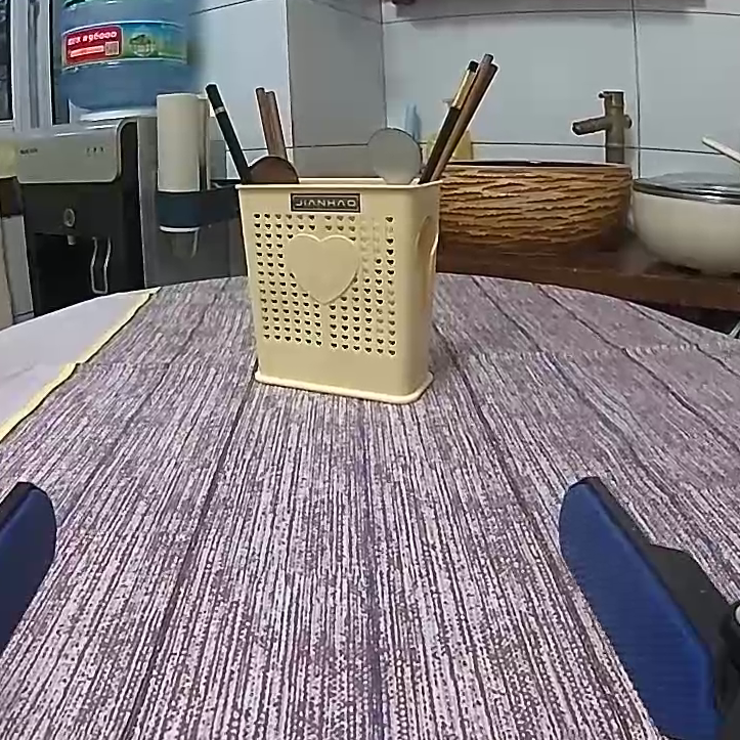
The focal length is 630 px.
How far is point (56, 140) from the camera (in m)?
1.056
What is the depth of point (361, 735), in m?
0.172
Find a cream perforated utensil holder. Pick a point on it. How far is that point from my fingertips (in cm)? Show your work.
Where the fingertips would meet: pixel (312, 479), depth ≈ 12.9 cm
Cream perforated utensil holder: pixel (342, 257), depth ≈ 43.3 cm
Forward = object depth − fingertip depth = 43.3 − 12.9 = 30.4 cm
Right of the fingertips ≈ 2.3 cm
Down from the fingertips ≈ -7.0 cm
Straight-line distance = √(forward² + right² + down²) = √(30.4² + 2.3² + (-7.0)²) = 31.3 cm
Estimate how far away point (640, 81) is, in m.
1.120
